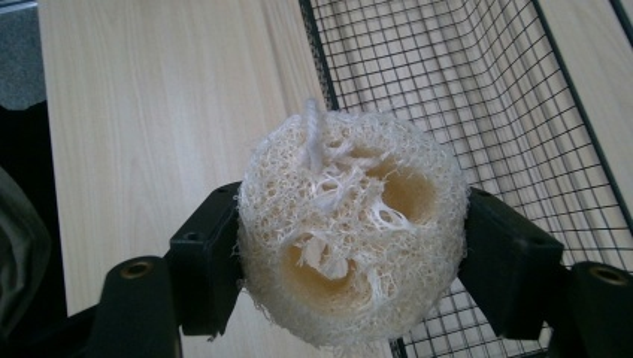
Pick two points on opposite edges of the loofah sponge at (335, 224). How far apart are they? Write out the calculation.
True span ≈ 5.6 cm
Opposite edges: (240, 218), (464, 234)
Apparent span = √((464 − 240)² + (234 − 218)²) = 225 px
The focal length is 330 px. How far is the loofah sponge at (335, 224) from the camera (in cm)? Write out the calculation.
Distance from the camera = focal length × true span ÷ apparent span = 330 × 5.6 ÷ 225 = 8.2 cm
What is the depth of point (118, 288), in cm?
5.8
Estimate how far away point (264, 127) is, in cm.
28.2
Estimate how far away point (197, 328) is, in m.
0.072
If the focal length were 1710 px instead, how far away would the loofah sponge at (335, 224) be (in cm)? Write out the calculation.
Distance from the camera = focal length × true span ÷ apparent span = 1710 × 5.6 ÷ 225 = 42.6 cm
